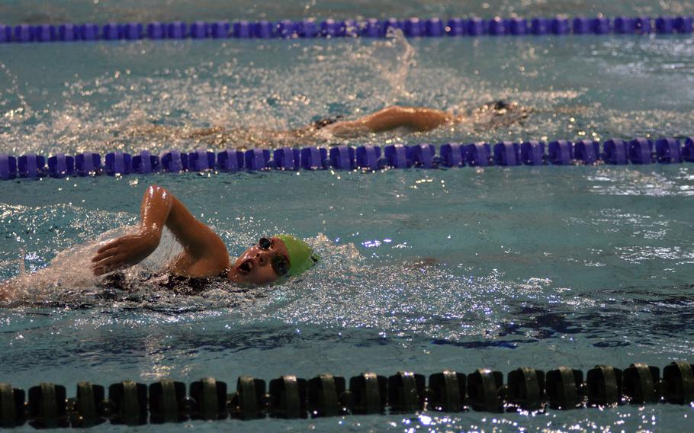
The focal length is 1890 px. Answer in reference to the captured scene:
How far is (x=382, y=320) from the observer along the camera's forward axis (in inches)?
254

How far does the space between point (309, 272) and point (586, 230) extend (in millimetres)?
1824

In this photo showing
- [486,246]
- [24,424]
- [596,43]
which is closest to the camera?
[24,424]

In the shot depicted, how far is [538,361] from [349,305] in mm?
916

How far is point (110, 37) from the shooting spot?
1598 cm

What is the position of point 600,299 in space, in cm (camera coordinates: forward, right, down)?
(691, 93, 31)

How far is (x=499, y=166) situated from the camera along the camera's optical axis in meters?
10.4

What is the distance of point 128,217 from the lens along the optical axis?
8547mm

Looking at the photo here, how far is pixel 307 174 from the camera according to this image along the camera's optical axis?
33.2 ft

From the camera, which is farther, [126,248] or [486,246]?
[486,246]

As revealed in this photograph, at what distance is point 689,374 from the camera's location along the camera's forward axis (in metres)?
5.62

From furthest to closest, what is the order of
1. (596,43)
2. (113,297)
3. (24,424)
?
(596,43), (113,297), (24,424)

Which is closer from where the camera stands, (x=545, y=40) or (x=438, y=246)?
(x=438, y=246)

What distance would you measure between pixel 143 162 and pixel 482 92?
3688 millimetres

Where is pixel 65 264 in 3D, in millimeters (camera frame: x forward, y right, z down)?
(6852, -1020, 176)

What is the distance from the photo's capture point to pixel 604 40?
16047mm

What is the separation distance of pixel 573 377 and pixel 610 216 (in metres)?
3.38

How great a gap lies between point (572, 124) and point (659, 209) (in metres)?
2.61

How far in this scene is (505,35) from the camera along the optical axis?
16.4 meters

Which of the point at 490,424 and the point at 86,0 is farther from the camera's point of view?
the point at 86,0

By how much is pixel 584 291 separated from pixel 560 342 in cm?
90

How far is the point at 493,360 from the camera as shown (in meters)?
5.96

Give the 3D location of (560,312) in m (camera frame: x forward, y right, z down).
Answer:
(6.66, 0.75, 0.34)
